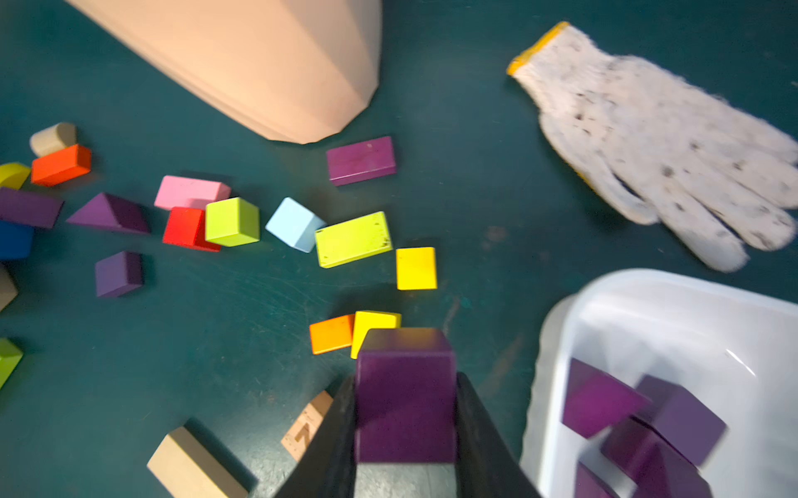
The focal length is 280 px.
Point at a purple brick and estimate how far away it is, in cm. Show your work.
Location: (405, 358)
Endpoints: (356, 395), (455, 395)
Size in the image = 455 - 356 = 99 px
Real size ≈ 2.9 cm
Distance from the camera = focal length · real size / size in the image = 280 · 2.9 / 99 = 8.2 cm
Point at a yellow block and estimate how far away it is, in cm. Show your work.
Location: (355, 239)
Endpoints: (317, 250), (387, 230)
Size in the image = √((387 - 317)² + (250 - 230)²) = 73 px
Real size ≈ 6.0 cm
Distance from the camera = focal length · real size / size in the image = 280 · 6.0 / 73 = 23.0 cm
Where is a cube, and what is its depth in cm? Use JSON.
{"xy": [231, 215], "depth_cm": 23.1}
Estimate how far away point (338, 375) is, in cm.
22.1
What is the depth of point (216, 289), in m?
0.25
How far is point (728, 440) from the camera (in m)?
0.18
